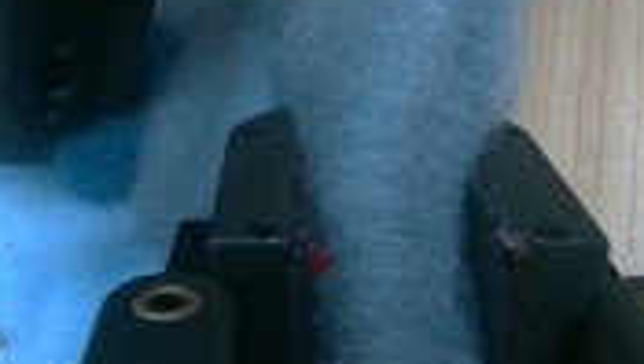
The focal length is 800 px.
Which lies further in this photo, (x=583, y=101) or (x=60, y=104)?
(x=583, y=101)

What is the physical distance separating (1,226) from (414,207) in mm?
57

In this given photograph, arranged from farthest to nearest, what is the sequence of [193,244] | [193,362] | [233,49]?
[233,49], [193,244], [193,362]

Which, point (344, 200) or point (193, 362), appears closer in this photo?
point (193, 362)

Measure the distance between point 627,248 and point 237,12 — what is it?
2.50 inches

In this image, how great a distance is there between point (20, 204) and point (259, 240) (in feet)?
0.16

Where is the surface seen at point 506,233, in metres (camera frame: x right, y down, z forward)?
(0.017, 0.005, 0.077)

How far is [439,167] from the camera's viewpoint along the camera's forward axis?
8.8 centimetres

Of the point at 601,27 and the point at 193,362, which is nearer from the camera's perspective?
the point at 193,362

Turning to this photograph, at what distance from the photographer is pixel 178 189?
0.10 m

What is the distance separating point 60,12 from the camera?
0.08 meters

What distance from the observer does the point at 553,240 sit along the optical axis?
0.241 feet

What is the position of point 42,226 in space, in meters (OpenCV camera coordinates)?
(-0.037, 0.006, 0.106)

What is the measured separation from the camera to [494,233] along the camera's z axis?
78mm

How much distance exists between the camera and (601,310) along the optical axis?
0.07 meters

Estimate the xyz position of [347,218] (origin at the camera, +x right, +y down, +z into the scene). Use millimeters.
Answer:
(3, 4, 85)

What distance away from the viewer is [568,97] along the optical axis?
0.394ft

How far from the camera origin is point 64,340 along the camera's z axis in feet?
0.33

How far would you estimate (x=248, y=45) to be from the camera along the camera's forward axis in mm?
108

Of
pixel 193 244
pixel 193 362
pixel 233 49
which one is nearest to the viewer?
pixel 193 362

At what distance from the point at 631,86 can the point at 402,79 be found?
0.154 feet
